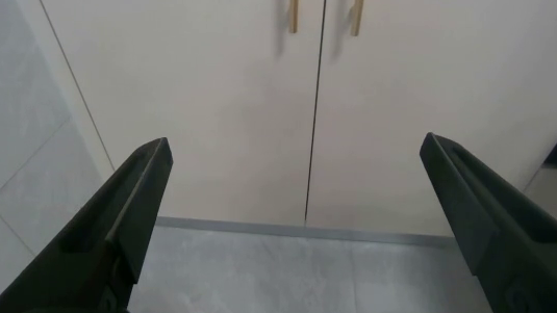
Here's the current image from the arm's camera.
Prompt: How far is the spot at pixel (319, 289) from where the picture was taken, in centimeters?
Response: 75.3

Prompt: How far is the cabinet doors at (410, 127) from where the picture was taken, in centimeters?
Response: 54.6

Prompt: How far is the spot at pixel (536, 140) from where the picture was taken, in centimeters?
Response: 54.0

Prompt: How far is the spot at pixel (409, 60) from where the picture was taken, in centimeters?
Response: 47.2

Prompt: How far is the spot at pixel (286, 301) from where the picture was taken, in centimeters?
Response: 73.3

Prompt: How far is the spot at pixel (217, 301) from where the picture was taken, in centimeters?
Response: 72.8

